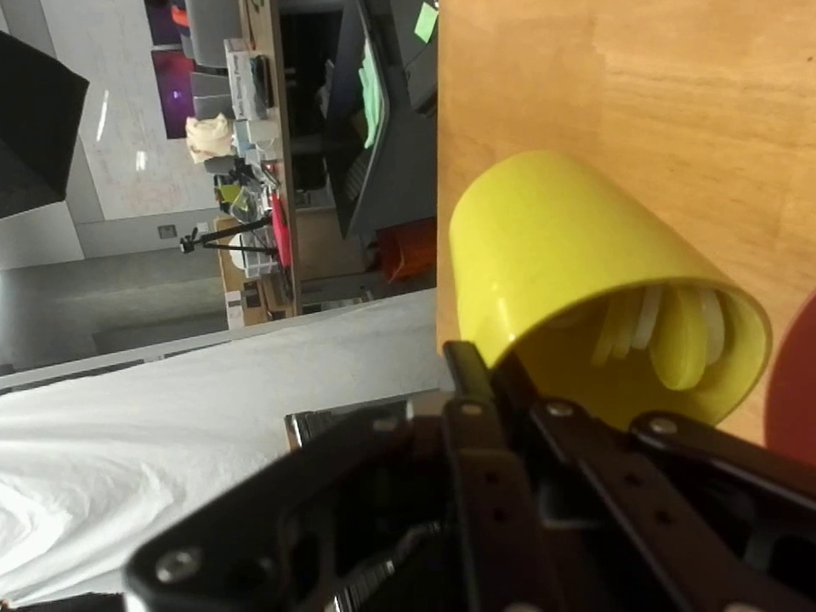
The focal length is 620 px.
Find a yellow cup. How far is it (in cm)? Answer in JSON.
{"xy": [561, 245], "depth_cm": 15.5}
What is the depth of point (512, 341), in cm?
14.5
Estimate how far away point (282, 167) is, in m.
2.376
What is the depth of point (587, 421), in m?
0.124
